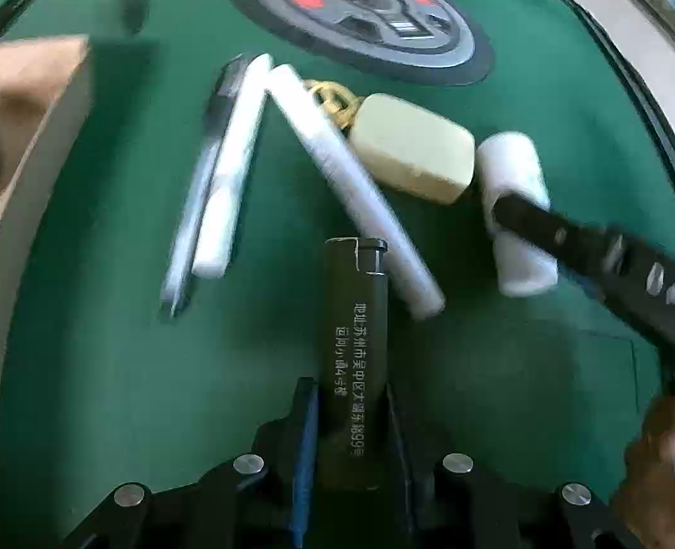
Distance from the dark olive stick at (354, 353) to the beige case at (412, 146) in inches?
About 4 inches

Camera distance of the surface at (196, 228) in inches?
About 6 inches

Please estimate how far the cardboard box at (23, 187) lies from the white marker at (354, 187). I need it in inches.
About 5 inches

